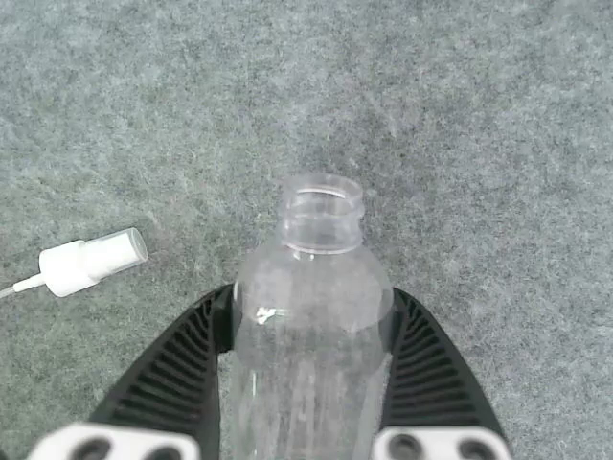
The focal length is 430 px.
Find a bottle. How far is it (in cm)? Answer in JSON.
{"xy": [313, 296], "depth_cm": 11.7}
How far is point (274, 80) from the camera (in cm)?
22.9
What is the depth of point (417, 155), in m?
0.226
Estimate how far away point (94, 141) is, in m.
0.223
